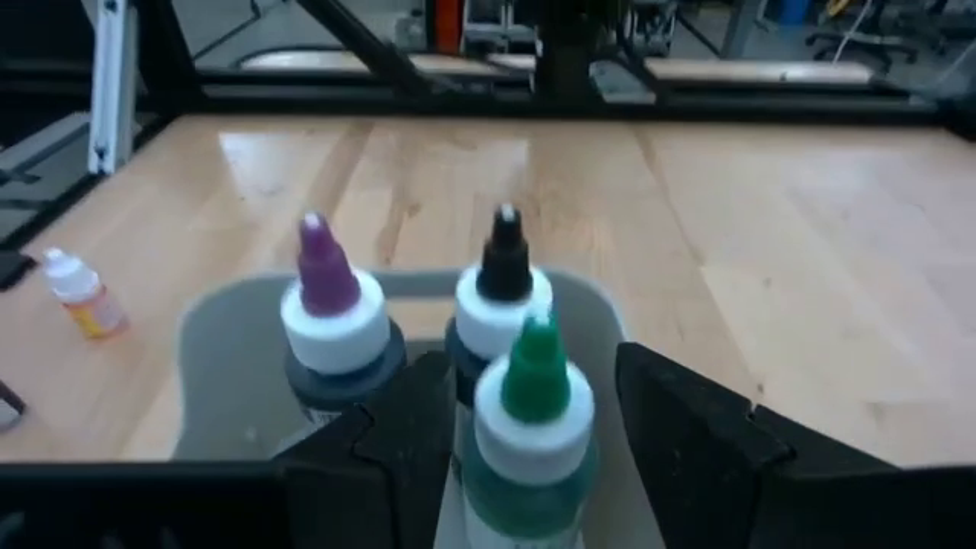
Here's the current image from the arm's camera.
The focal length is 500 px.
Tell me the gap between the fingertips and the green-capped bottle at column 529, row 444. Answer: It's 1.8cm.
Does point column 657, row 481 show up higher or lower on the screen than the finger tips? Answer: In the 2D image, point column 657, row 481 appears lower than the finger tips.
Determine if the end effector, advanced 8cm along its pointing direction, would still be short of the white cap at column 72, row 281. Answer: yes
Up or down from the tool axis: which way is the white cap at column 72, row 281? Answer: Move down.
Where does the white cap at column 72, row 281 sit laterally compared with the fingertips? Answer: That's 20.7cm left.
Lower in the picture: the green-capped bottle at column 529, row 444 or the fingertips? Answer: In the picture, the green-capped bottle at column 529, row 444 appears lower than the fingertips.
